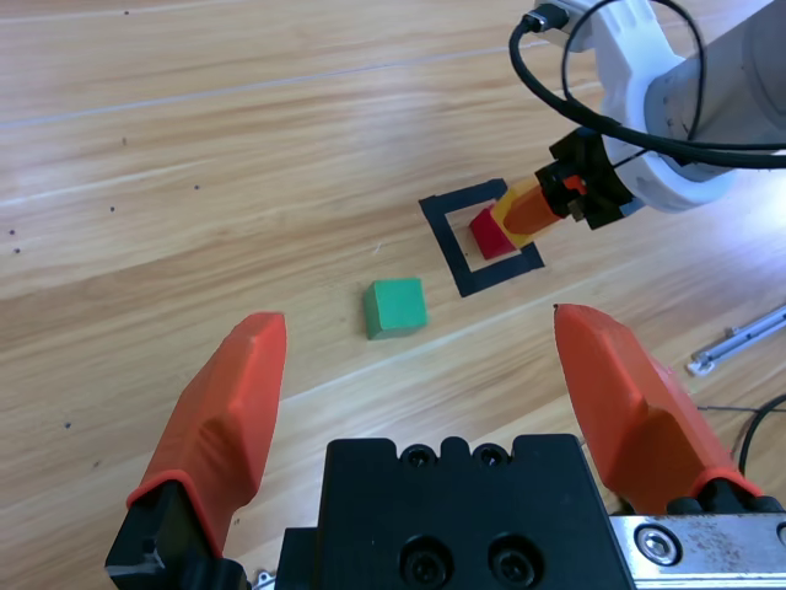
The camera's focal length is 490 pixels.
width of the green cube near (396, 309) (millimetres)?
55 millimetres.
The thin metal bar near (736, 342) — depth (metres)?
0.510 metres.
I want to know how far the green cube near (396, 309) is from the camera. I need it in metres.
0.383 metres.
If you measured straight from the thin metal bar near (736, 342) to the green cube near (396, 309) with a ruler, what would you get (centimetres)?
38.7 centimetres.
